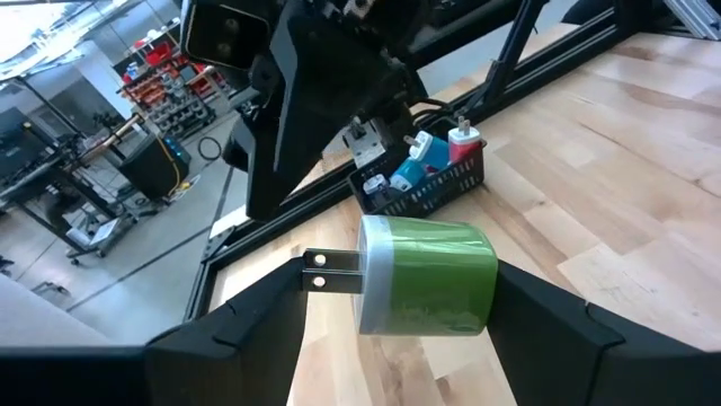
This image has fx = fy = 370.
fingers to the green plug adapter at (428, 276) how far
2.4 centimetres
